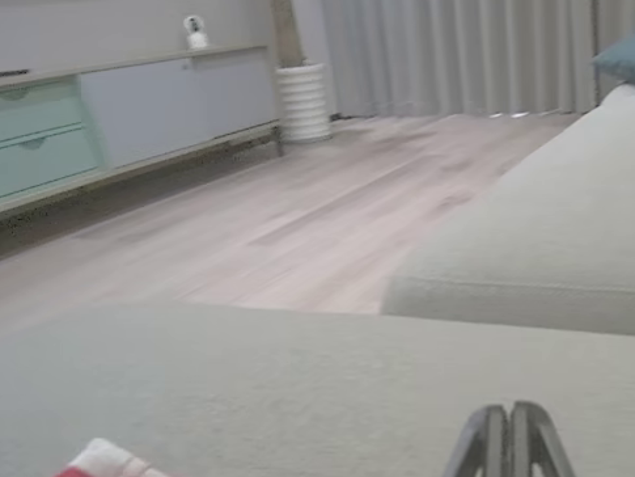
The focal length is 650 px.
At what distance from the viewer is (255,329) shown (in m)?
0.482

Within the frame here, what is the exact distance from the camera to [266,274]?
5.898 ft

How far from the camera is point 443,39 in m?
3.967

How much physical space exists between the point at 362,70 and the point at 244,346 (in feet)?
13.248

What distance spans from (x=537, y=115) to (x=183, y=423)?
3557 mm

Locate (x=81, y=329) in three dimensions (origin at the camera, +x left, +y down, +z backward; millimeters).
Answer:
(180, 75, -566)

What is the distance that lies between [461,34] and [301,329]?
3.727m

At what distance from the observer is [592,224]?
0.611 metres

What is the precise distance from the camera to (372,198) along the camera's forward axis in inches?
93.40

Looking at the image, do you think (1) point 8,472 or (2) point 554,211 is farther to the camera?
(2) point 554,211

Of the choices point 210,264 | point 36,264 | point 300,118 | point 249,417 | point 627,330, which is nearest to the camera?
point 249,417

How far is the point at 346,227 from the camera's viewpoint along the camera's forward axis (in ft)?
6.872

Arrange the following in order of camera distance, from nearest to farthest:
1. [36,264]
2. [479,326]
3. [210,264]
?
[479,326]
[210,264]
[36,264]

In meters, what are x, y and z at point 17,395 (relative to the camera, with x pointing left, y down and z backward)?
(0.183, 0.100, -0.450)

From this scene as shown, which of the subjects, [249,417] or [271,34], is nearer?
[249,417]

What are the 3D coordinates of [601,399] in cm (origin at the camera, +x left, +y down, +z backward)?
(-13.7, 7.6, -29.2)

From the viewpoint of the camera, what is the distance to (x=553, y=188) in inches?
29.22

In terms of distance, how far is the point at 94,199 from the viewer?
303.3 cm

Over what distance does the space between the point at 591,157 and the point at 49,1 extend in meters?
2.462

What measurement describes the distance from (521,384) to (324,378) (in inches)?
4.60

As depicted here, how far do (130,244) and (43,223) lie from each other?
632mm

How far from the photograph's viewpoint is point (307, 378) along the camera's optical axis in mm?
384

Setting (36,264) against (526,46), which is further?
(526,46)
